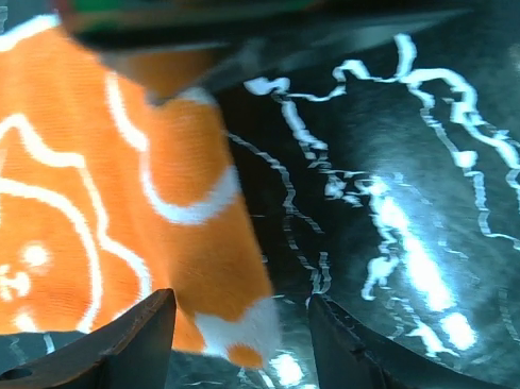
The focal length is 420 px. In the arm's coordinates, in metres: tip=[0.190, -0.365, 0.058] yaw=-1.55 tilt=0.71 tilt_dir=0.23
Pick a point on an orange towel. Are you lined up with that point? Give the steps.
Orange towel: pixel (65, 198)
Spot straight below the gripper: (254, 286)
Offset right in the picture ≈ -0.090 m
Offset up in the picture ≈ 0.036 m
Picture right, in the arm's axes = (cos(yaw), sin(yaw)) = (cos(-1.55), sin(-1.55)) = (0.021, -1.000)
Picture up, in the arm's axes = (-sin(yaw), cos(yaw)) = (1.000, 0.021)
Move = offset right × picture right + offset up × picture up = -0.090 × (0.021, -1.000) + 0.036 × (1.000, 0.021) = (0.034, 0.091) m
Target = tip + move = (0.190, -0.365) + (0.034, 0.091) = (0.224, -0.274) m
Distance to move = √(0.034² + 0.091²) = 0.097 m
Lined up (within 0.02 m)? 0.097 ≥ 0.02, so no
